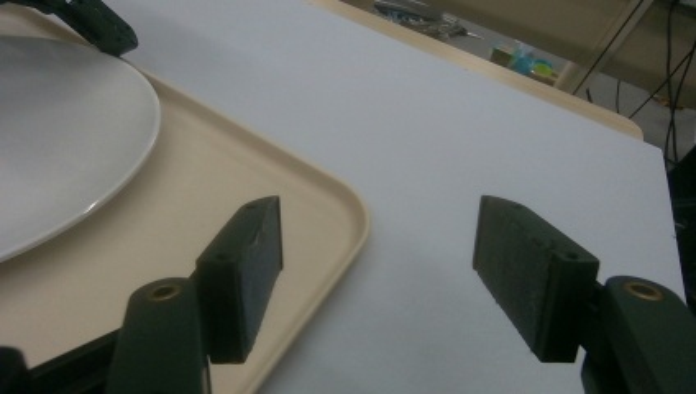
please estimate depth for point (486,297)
It's 19.2 cm away.
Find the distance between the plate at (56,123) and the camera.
Somewhere near 22.2 cm.
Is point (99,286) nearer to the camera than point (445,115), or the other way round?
Point (99,286), it seems.
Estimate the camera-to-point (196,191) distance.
I'd say 20.6 cm.
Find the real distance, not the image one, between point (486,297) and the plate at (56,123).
Roughly 27.8 cm in a straight line.
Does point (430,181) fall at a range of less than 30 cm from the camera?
yes
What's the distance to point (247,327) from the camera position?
Somewhere near 6.9 cm.
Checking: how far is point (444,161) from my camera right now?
26.5 cm.
